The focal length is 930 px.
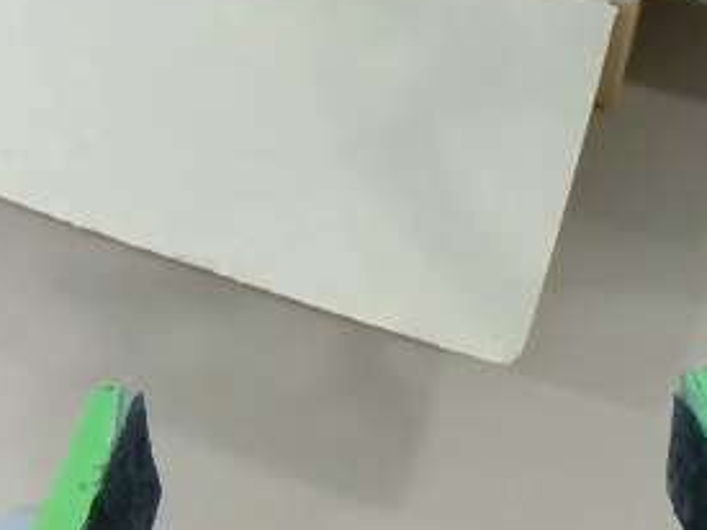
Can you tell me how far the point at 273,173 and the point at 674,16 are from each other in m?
0.20

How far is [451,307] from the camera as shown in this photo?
1.024ft

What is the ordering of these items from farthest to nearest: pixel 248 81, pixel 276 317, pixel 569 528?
pixel 276 317
pixel 569 528
pixel 248 81

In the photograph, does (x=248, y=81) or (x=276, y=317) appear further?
(x=276, y=317)

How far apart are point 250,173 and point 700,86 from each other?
20.5 centimetres

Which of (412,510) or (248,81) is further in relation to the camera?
(412,510)

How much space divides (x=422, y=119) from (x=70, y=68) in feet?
0.47

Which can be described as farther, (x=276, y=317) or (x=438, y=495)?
(x=276, y=317)

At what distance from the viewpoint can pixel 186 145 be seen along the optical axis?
13.30 inches

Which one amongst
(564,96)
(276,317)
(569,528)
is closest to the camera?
(564,96)

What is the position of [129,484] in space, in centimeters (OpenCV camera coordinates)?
(-3.1, 3.1, 12.6)

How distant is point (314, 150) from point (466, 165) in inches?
2.12

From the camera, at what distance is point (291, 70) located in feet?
1.08

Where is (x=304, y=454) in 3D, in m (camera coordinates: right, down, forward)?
(-0.021, 0.080, 0.391)

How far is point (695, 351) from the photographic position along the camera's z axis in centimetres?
36.6

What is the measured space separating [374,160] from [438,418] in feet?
0.40

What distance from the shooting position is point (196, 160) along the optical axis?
1.103 feet

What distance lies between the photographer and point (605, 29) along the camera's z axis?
0.30 m

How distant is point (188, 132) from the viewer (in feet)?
1.11

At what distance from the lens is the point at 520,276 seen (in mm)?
307

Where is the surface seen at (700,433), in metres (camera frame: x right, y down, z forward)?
(0.046, 0.024, 0.119)

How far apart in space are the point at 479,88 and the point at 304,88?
0.06 m

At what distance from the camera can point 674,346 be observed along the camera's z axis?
369mm
